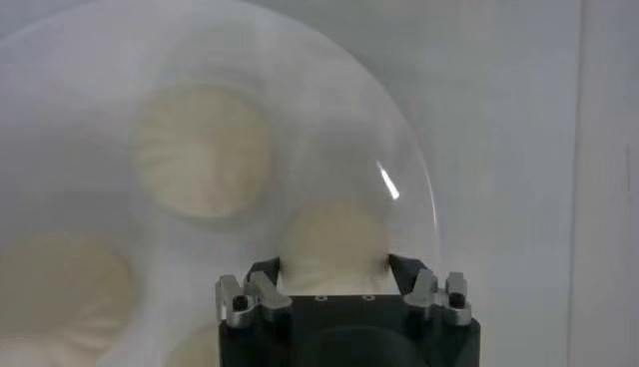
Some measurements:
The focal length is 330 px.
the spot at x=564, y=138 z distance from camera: 31.6 cm.
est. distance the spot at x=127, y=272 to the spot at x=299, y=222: 11.4 cm.
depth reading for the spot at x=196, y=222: 21.2 cm.
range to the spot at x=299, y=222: 24.4 cm.
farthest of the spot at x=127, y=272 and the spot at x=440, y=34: The spot at x=440, y=34.
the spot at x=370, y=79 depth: 23.0 cm.
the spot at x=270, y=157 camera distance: 22.6 cm.
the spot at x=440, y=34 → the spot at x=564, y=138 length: 16.3 cm.
